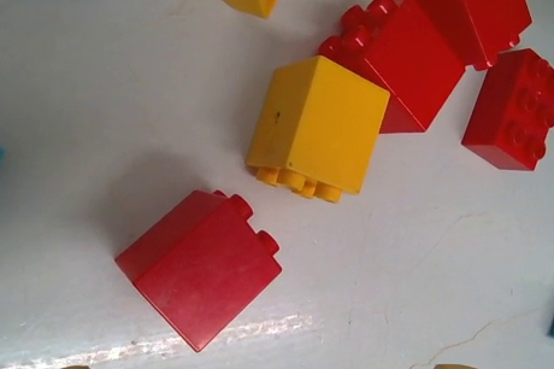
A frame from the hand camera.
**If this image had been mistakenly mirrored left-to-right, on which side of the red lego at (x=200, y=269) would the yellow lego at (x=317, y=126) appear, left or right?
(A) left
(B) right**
A

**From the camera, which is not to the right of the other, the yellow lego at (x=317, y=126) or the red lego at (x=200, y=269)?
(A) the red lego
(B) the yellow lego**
A

